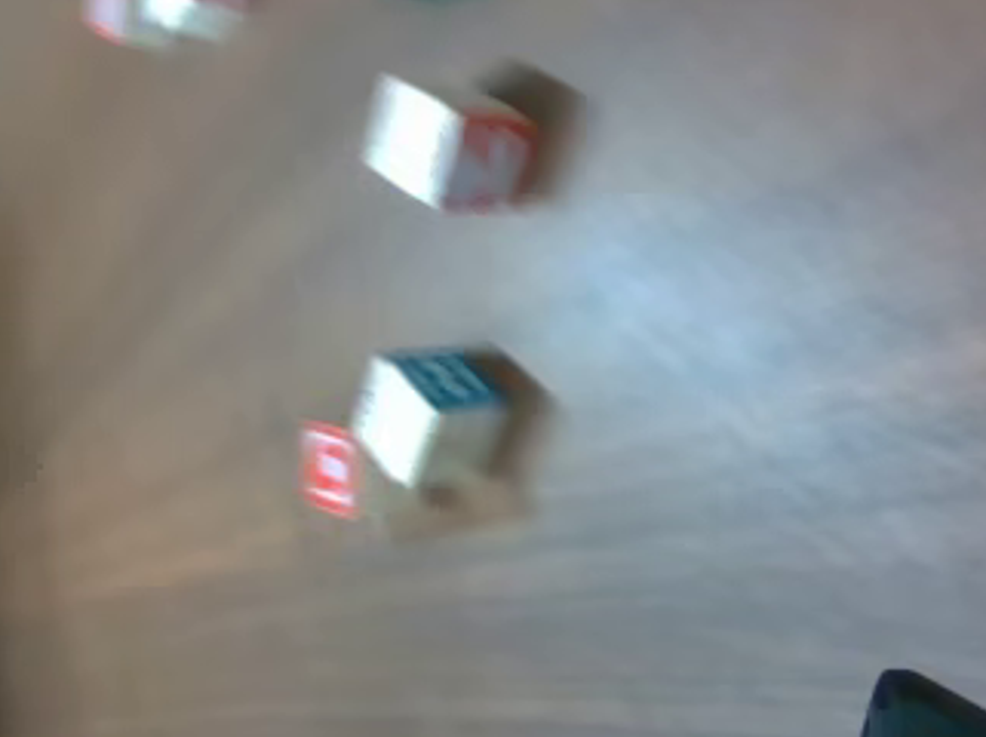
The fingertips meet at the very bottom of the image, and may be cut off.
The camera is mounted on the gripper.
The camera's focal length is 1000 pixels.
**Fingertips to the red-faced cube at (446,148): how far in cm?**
21.1cm

